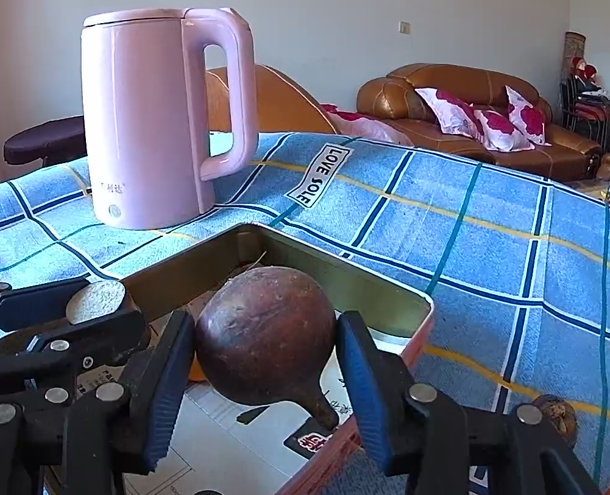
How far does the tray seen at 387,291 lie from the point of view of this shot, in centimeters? About 21.9 centimeters.
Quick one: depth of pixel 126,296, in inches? About 6.1 inches.
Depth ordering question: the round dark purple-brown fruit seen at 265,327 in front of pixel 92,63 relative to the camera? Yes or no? Yes.
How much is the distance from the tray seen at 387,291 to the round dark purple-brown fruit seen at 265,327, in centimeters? About 12.8 centimeters.
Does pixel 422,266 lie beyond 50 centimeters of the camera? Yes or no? No.
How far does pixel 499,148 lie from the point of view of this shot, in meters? About 2.100 meters.
